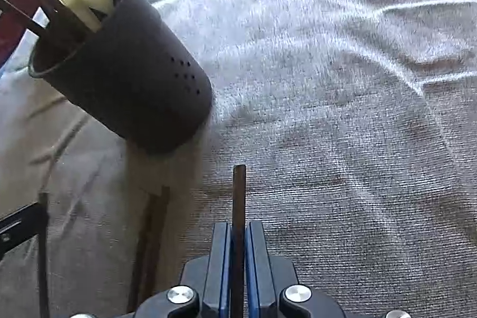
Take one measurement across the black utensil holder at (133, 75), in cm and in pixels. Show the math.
Actual span ≈ 6.9 cm
Edges: (86, 112), (176, 36)
Span in pixels = √((176 − 86)² + (112 − 36)²) = 118 px
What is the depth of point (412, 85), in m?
0.169
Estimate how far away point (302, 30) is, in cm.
22.1
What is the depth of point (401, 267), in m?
0.132
